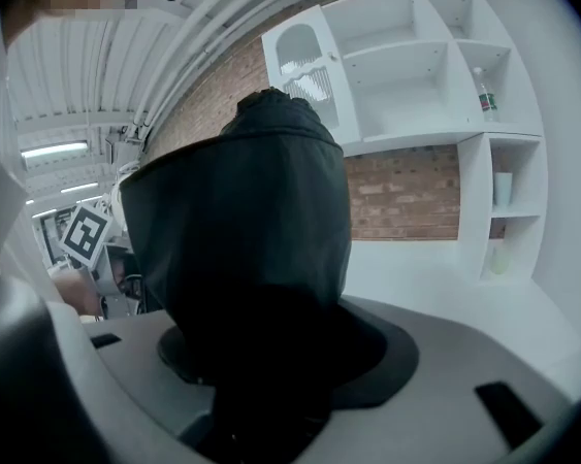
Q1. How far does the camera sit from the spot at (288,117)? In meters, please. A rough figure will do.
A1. 0.07

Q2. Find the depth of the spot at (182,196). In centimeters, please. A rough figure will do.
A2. 6

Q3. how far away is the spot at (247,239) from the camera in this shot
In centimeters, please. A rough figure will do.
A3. 7

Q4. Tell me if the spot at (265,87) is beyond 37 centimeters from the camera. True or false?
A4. true

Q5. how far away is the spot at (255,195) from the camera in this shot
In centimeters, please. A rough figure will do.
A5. 7

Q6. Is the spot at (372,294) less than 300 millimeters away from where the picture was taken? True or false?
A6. false

